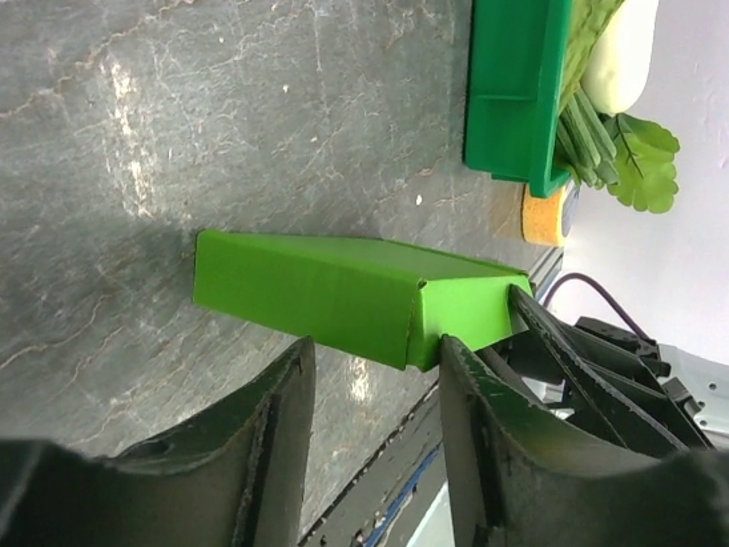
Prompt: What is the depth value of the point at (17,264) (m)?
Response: Approx. 0.13 m.

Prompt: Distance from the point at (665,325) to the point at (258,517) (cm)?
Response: Approx. 81 cm.

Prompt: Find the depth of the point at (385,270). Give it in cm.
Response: Approx. 14 cm.

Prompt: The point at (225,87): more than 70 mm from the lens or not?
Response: Yes.

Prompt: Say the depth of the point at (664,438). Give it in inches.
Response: Approx. 7 in.

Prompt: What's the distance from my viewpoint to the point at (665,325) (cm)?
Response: Approx. 74 cm.

